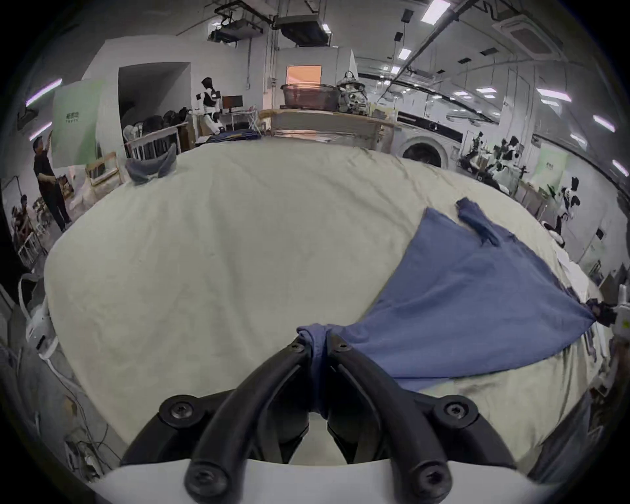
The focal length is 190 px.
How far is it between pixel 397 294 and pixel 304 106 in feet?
3.54

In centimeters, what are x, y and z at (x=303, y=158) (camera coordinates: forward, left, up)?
(53.6, 3.7, 29.4)

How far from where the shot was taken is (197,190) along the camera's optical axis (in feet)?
1.11

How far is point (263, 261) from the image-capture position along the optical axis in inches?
8.60

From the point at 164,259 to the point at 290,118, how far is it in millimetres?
980

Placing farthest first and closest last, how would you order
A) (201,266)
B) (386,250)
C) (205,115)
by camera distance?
(205,115) → (386,250) → (201,266)

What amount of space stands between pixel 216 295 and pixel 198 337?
50 mm

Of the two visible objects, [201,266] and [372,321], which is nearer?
[372,321]

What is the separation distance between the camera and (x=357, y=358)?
7.8cm

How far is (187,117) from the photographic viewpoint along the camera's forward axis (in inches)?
110.99

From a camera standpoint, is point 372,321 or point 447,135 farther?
point 447,135

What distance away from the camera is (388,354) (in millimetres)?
137

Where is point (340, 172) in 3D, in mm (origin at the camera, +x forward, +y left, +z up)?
(465, -66, 214)

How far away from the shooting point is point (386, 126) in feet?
3.73

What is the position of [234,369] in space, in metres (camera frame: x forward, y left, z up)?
(0.129, 0.069, -0.099)

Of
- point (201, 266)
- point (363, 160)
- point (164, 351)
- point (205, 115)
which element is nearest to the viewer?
point (164, 351)

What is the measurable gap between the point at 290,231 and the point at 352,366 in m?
0.21

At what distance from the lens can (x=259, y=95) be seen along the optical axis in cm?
417.2

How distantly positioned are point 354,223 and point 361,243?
0.158ft

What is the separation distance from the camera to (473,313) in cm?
16.5

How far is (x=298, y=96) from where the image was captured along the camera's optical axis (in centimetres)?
79.6

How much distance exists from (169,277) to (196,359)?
113mm

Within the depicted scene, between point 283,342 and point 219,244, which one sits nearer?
point 283,342
